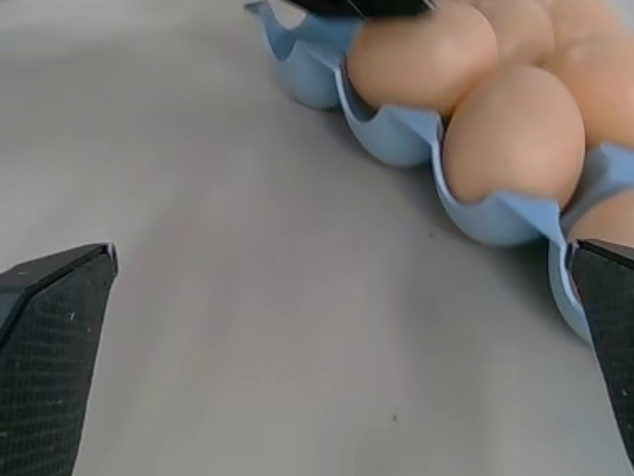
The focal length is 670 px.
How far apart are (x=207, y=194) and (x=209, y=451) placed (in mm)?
91

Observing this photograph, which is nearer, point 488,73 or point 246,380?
point 246,380

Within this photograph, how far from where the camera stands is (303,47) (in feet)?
0.752

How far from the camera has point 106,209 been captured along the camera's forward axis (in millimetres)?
199

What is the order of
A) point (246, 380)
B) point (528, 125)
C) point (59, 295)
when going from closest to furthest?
point (59, 295) < point (246, 380) < point (528, 125)

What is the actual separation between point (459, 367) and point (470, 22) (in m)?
0.111

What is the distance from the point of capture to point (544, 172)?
190 millimetres

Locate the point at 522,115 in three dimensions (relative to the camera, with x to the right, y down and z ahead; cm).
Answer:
(5.9, -3.6, 19.2)

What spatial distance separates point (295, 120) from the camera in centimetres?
25.6

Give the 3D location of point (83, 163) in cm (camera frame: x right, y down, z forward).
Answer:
(-7.6, -2.4, 21.3)

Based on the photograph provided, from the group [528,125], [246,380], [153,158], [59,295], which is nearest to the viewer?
[59,295]

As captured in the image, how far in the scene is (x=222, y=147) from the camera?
23.5cm

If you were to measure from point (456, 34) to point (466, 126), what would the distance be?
0.034m

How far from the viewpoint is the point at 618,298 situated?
0.091 m

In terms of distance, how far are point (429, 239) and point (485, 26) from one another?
7.3cm

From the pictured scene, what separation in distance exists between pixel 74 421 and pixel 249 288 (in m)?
0.101

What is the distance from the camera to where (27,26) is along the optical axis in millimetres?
274

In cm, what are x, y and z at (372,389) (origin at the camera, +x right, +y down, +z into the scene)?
(1.4, 3.8, 16.7)

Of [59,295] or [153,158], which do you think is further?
[153,158]

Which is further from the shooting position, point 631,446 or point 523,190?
point 523,190

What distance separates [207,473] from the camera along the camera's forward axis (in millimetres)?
143

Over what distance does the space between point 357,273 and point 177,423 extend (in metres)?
0.072

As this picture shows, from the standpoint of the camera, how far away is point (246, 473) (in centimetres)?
14.5
